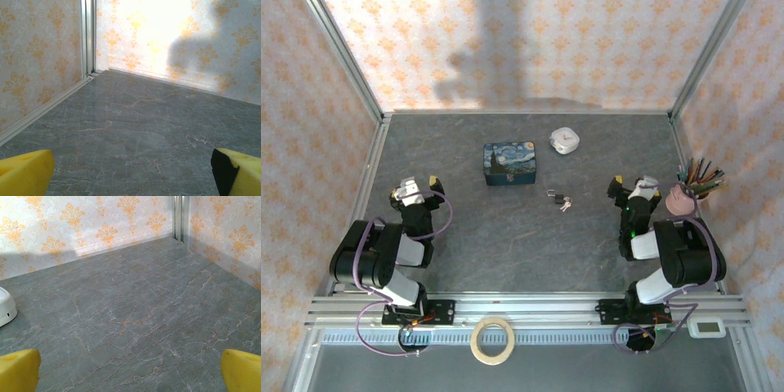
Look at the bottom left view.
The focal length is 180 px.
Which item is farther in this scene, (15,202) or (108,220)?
(108,220)

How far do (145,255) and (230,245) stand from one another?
183 millimetres

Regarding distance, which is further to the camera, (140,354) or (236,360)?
(140,354)

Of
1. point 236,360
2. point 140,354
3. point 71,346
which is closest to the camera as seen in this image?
point 236,360

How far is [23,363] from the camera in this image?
0.08 meters

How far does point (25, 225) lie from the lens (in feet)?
1.33

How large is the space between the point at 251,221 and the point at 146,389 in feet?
1.08

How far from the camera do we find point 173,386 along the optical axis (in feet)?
0.58

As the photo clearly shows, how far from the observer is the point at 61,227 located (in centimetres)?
43.2

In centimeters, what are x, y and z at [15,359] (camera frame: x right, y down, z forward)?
(-5.1, 2.9, 7.9)

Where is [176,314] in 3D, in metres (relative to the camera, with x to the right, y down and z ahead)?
(0.065, 0.029, 0.253)

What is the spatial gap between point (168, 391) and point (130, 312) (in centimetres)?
12.4

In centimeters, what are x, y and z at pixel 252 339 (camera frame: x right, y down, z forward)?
(14.2, 5.2, 20.5)

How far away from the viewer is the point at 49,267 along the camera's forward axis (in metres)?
0.44

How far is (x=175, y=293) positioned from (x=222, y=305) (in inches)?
2.74

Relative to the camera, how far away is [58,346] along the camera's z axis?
0.775 ft

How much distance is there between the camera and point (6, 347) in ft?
0.81

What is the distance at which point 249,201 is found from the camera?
304 millimetres

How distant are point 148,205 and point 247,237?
0.832 ft

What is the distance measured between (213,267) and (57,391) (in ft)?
1.04

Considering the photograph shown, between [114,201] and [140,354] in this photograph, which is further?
[114,201]

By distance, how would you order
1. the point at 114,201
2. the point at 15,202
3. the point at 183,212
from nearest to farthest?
the point at 15,202, the point at 114,201, the point at 183,212

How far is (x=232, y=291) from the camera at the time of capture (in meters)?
0.28
